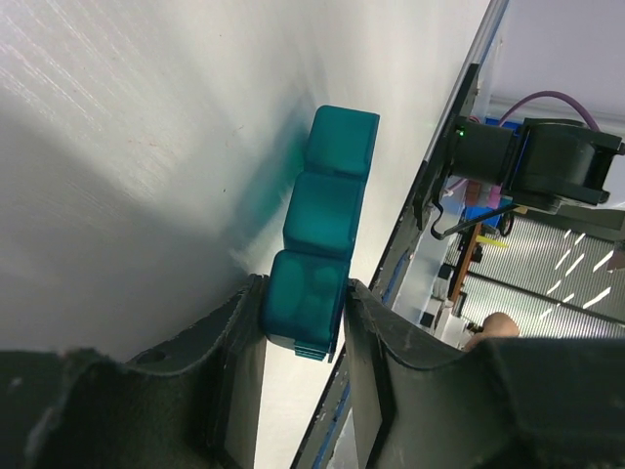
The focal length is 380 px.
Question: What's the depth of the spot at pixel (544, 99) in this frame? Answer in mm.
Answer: 673 mm

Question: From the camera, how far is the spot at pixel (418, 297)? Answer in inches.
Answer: 25.8 in

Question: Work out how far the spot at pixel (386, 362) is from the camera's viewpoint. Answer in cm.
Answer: 7.0 cm

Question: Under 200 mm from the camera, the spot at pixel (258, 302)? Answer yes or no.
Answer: yes

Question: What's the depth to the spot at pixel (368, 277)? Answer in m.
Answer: 0.315 m

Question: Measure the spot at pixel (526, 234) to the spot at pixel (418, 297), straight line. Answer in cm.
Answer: 405.6 cm

